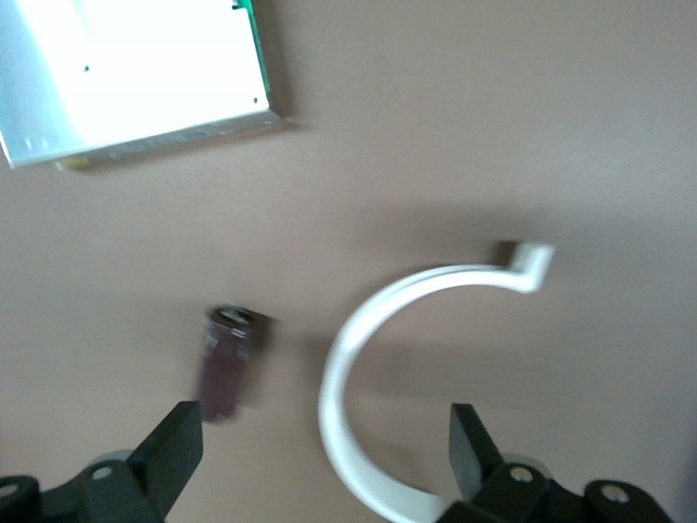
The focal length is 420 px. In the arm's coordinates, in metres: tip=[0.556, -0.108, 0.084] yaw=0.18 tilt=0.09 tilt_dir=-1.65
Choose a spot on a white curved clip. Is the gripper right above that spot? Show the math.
White curved clip: at (333, 392)
Spot straight below the gripper: (335, 358)
Gap right in the picture ≈ -0.002 m
Gap up in the picture ≈ -0.022 m
Picture right, in the arm's axes = (cos(yaw), sin(yaw)) = (cos(0.18), sin(0.18)) = (0.984, 0.179)
Picture up, in the arm's axes = (-sin(yaw), cos(yaw)) = (-0.179, 0.984)
Move = gap right × picture right + gap up × picture up = -0.002 × (0.984, 0.179) + (-0.022) × (-0.179, 0.984) = (0.002, -0.022) m
Target = tip + move = (0.556, -0.108) + (0.002, -0.022) = (0.558, -0.130) m
Length of the move = √(0.002² + (-0.022)²) = 0.022 m
Lined up (within 0.02 m)? 0.022 ≥ 0.02, so no
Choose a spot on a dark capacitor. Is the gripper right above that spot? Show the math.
Dark capacitor: at (228, 362)
Spot straight below the gripper: (335, 358)
Gap right in the picture ≈ -0.061 m
Gap up in the picture ≈ -0.002 m
Picture right, in the arm's axes = (cos(yaw), sin(yaw)) = (cos(0.18), sin(0.18)) = (0.984, 0.179)
Picture up, in the arm's axes = (-sin(yaw), cos(yaw)) = (-0.179, 0.984)
Move = gap right × picture right + gap up × picture up = -0.061 × (0.984, 0.179) + (-0.002) × (-0.179, 0.984) = (-0.060, -0.013) m
Target = tip + move = (0.556, -0.108) + (-0.060, -0.013) = (0.496, -0.121) m
Length of the move = √((-0.060)² + (-0.013)²) = 0.061 m
Lined up (within 0.02 m)? 0.061 ≥ 0.02, so no
